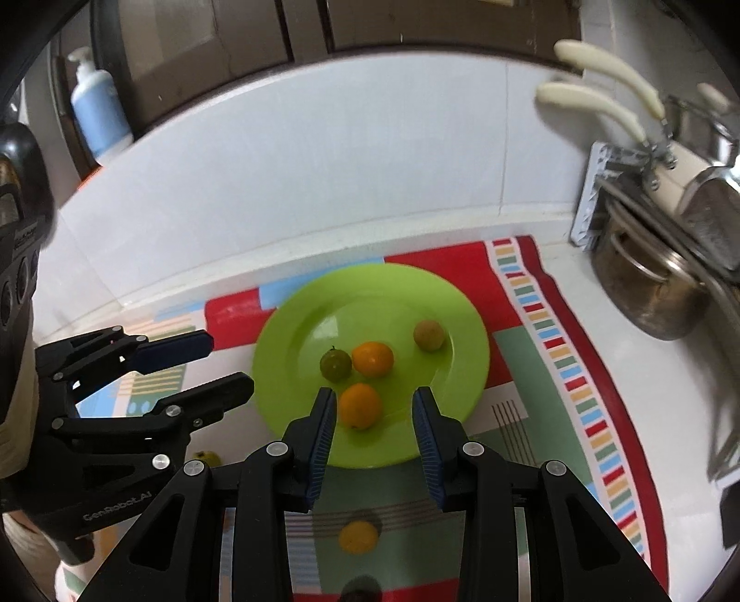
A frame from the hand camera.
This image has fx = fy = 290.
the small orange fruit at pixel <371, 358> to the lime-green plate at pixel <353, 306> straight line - 8.6 centimeters.
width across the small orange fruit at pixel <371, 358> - 3.5 centimeters.
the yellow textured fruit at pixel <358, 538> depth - 14.7 centimeters.
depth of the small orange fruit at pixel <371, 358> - 23.3 centimeters.
